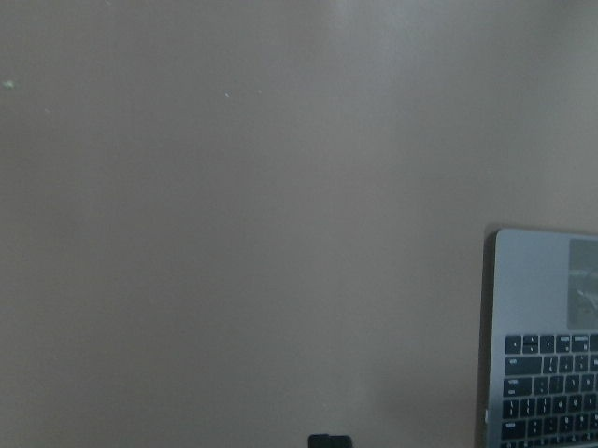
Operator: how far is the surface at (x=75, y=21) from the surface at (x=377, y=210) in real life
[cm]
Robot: 24.9 cm.
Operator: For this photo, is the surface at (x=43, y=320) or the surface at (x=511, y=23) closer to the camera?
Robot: The surface at (x=43, y=320).
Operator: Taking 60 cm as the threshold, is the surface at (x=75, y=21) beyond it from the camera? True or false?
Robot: False.
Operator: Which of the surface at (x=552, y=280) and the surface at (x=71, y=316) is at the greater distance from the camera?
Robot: The surface at (x=552, y=280).
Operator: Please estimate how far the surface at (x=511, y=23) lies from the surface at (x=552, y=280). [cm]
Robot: 23.8 cm.
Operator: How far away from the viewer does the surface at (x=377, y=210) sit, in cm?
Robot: 34.7 cm.
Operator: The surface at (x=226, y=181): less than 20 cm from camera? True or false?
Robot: False.
